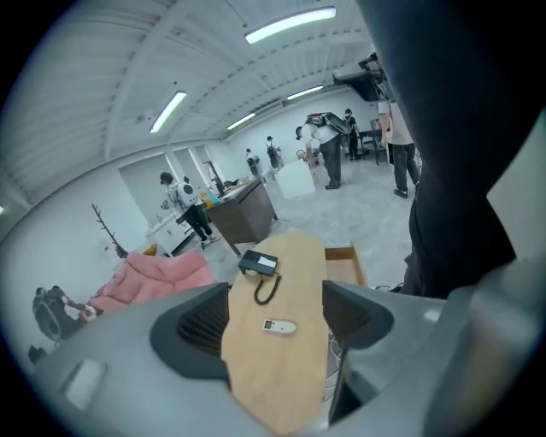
From the viewpoint of this photo, the remote at column 278, row 327 is 0.37 m away.
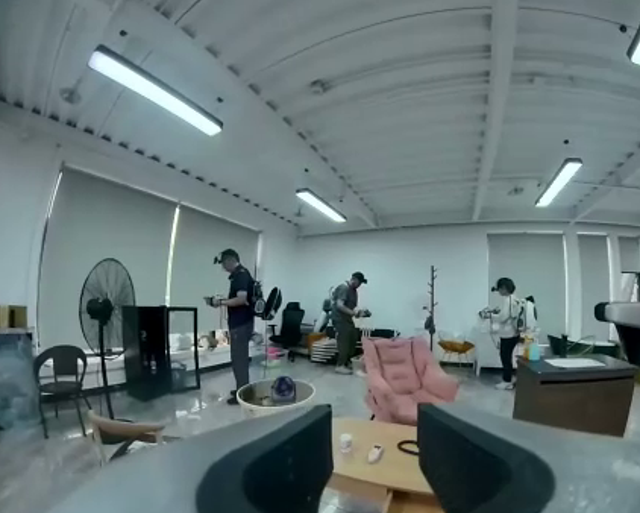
From the viewpoint of this photo, the spot at pixel column 393, row 401 is 1.22 m away.
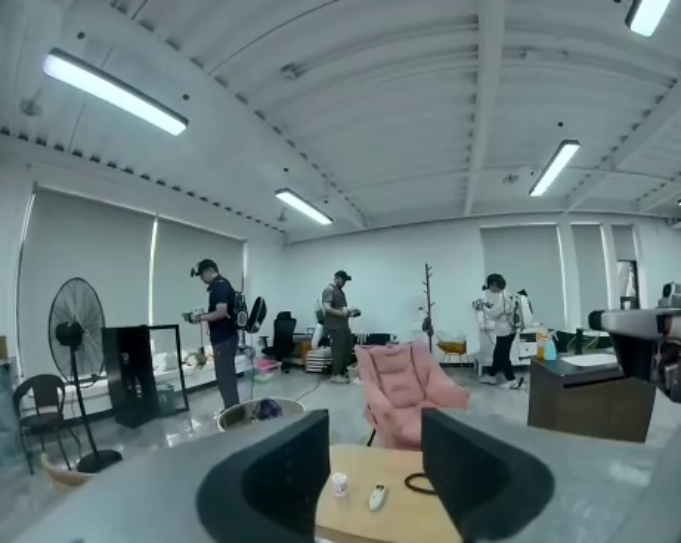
From the viewpoint of this photo, the spot at pixel column 302, row 180 is 3.00 m away.
